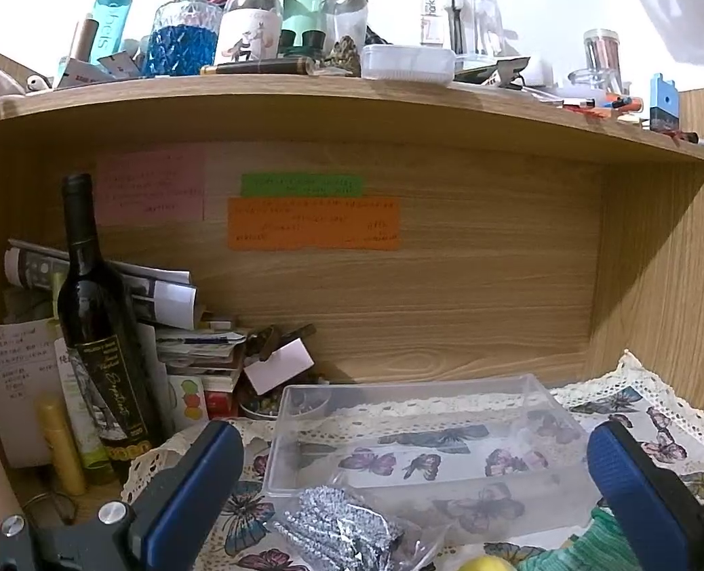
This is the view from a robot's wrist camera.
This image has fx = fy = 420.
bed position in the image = bed not found
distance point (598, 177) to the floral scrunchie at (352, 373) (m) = not in this picture
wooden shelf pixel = (308, 101)
